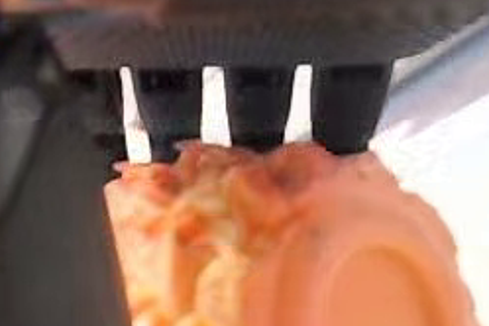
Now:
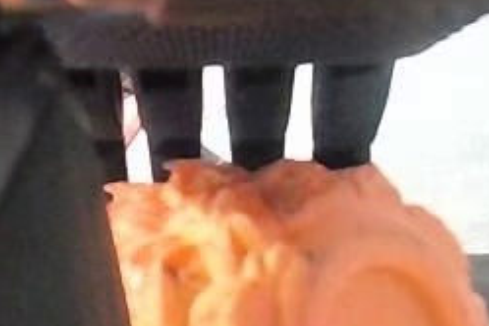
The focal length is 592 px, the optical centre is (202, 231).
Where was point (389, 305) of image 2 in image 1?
moved
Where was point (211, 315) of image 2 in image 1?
moved
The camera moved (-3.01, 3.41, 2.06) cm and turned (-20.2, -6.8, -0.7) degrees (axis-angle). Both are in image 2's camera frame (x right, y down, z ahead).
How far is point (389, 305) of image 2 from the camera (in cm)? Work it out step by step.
Same point in image 1: it moved, so can't triangulate
Depth ≈ 9.2 cm
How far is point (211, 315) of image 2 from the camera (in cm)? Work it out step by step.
Same point in image 1: it moved, so can't triangulate
Depth ≈ 8.9 cm
